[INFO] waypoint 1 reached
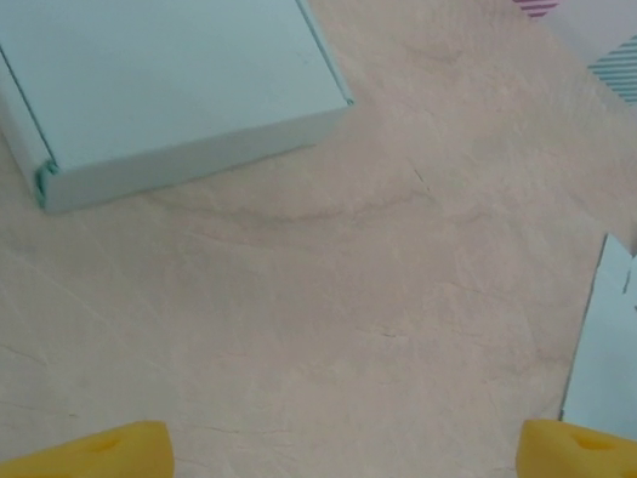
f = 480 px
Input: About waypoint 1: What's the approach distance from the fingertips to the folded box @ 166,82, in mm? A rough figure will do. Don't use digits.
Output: one hundred forty-two millimetres
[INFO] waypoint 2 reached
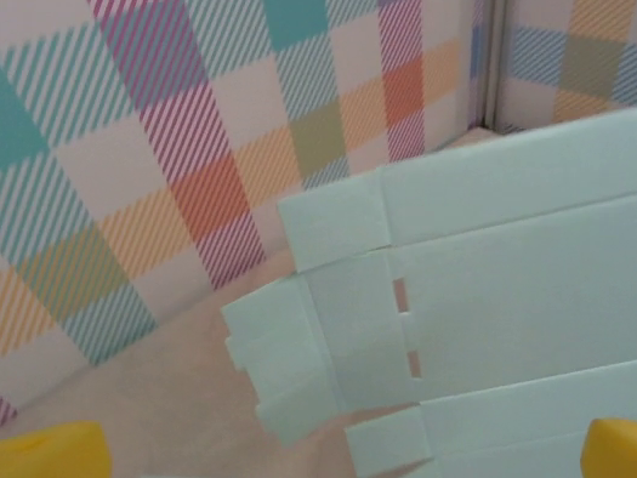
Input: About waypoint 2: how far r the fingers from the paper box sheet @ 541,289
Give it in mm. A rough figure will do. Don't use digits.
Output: one hundred sixty-two millimetres
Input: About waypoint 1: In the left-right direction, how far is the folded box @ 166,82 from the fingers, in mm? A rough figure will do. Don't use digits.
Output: seventy-three millimetres to the left
